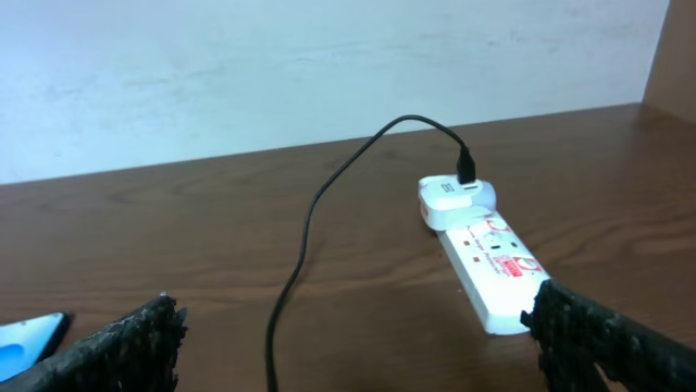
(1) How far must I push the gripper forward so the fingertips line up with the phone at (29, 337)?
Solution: 155 millimeters
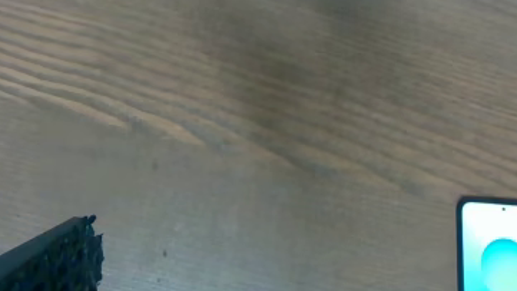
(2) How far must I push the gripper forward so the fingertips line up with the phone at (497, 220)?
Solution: 218 millimeters
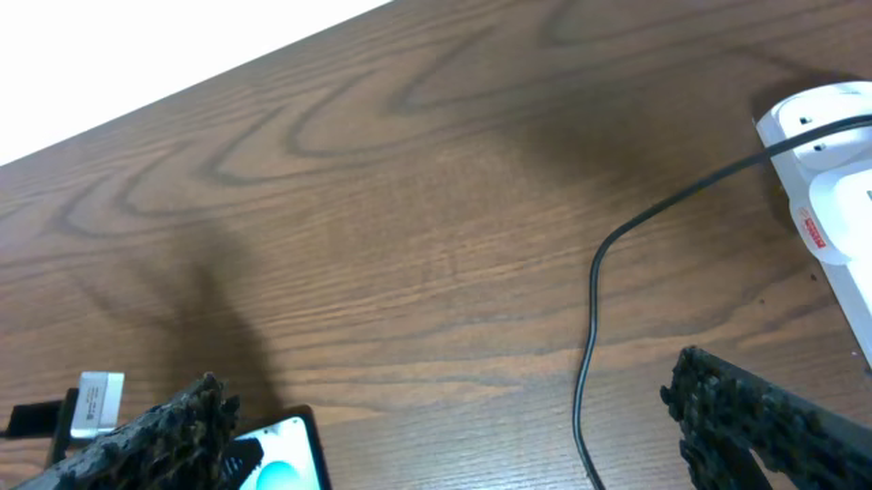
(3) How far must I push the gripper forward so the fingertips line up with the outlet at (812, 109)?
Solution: 203 millimeters
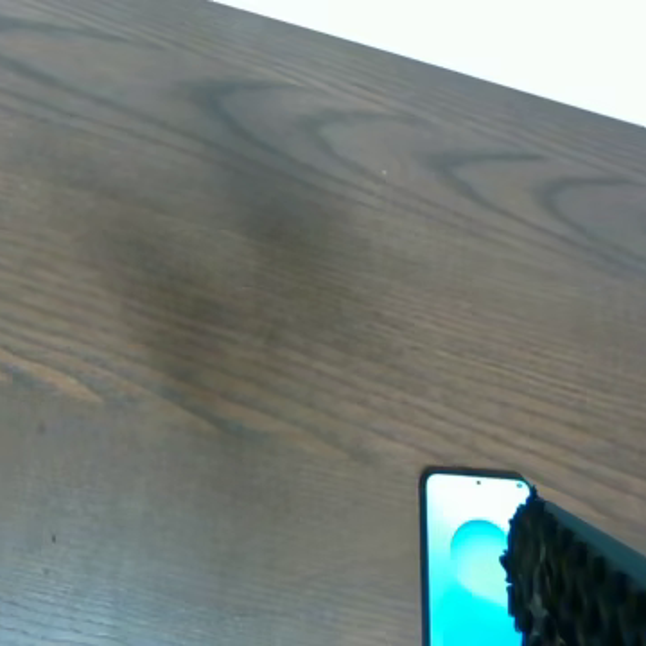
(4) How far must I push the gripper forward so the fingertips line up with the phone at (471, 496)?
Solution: 218 millimeters
